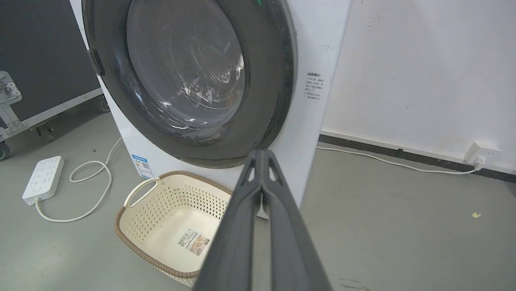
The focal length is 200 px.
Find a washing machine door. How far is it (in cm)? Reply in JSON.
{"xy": [189, 76], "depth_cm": 47.9}
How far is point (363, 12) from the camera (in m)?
0.677
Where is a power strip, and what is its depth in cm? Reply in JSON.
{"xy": [43, 178], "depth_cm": 74.9}
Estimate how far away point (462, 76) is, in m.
0.674
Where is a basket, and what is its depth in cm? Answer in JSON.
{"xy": [173, 202], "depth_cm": 65.9}
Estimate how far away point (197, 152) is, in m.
0.503
